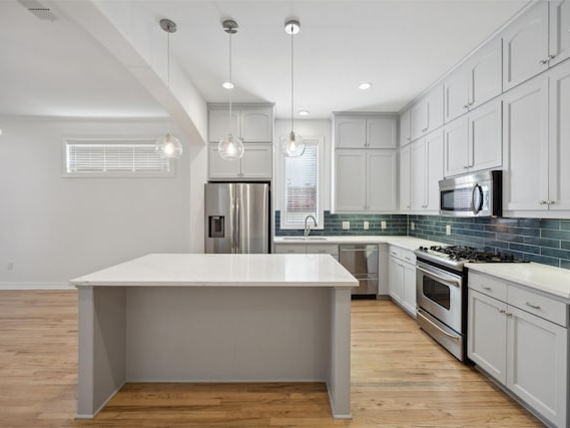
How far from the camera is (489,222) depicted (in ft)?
10.0

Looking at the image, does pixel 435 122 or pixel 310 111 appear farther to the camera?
pixel 310 111

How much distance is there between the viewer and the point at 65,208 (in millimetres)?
4837

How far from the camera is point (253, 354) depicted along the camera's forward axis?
2.21 m

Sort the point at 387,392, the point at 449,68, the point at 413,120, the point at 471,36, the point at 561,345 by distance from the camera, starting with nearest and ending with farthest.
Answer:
the point at 561,345 → the point at 387,392 → the point at 471,36 → the point at 449,68 → the point at 413,120

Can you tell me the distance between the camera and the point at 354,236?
4.77 meters

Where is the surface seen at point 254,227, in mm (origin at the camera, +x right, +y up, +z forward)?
(-394, -170, 4001)

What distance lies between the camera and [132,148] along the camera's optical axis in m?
4.91

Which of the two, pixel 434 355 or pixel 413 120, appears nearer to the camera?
pixel 434 355

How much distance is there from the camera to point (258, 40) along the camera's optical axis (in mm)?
2623

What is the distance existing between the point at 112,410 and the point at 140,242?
3.27 metres

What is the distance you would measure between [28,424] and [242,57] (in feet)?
10.4

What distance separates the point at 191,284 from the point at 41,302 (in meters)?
3.82

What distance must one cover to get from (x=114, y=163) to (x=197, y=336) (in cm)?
381

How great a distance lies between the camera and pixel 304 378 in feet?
7.29

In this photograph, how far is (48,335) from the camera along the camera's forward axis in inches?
123

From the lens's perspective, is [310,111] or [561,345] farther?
[310,111]

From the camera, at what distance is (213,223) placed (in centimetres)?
404

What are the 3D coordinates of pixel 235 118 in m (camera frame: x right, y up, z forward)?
(-0.68, 1.31, 4.22)

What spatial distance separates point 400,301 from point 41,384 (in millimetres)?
3619

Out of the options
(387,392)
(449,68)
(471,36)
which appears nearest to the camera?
(387,392)

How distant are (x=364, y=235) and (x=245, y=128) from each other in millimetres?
2411

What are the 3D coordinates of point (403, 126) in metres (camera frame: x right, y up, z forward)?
(1.68, 1.24, 4.36)
